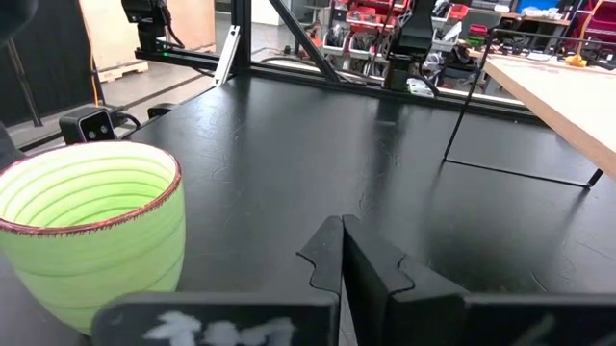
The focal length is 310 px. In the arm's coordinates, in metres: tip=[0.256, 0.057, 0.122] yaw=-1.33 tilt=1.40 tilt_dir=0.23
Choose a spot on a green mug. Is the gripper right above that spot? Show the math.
Green mug: pixel (91, 231)
Going straight down, the gripper lands: below the picture
Gap right in the picture: about -0.102 m
Gap up in the picture: about 0.017 m
Picture right, in the arm's axes = (cos(yaw), sin(yaw)) = (cos(-1.33), sin(-1.33)) = (0.238, -0.971)
Picture up, in the arm's axes = (-sin(yaw), cos(yaw)) = (0.971, 0.238)
Move = gap right * picture right + gap up * picture up = -0.102 * (0.238, -0.971) + 0.017 * (0.971, 0.238) = (-0.008, 0.103) m
Goal = tip + move = (0.256, 0.057) + (-0.008, 0.103) = (0.248, 0.160) m
Distance to move = sqrt((-0.008)^2 + 0.103^2) = 0.103 m
Lined up (within 0.02 m)? 0.103 >= 0.02, so no
